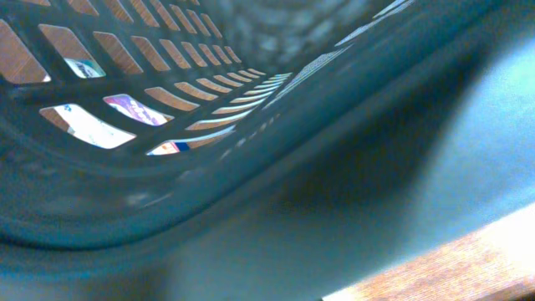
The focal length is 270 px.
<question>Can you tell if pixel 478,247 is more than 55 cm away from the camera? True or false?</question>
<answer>false</answer>
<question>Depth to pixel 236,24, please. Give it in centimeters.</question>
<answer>approx. 26.7 cm</answer>
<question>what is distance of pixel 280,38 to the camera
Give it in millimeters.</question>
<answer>approx. 263 mm</answer>
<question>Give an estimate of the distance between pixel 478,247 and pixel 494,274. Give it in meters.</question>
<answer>approx. 0.036 m</answer>
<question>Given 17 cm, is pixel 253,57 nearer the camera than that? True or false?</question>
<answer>false</answer>
